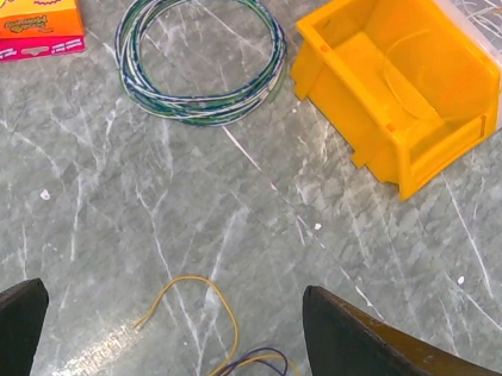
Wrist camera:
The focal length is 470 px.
- Which half of the picture (right or left) would you mask so that the yellow bin seen at (408, 88) stays visible?
- Left.
- If this photo were printed on thin paper and viewed from the printed side, on which side would the sponge box seen at (26, 1) be: right or left?
- Left.
- If the image were cropped to keep only x >= width / 2, would the yellow bin seen at (408, 88) be cut out?
- No.
